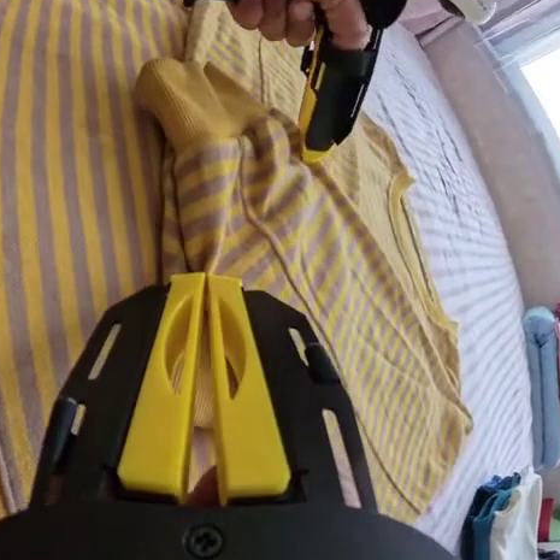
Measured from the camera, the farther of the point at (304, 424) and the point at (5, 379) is the point at (5, 379).
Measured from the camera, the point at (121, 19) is 23.9 cm away.
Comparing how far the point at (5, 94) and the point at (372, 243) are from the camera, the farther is the point at (372, 243).
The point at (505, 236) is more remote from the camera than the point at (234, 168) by 139.4 cm.
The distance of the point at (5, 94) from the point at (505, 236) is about 201.9 cm.
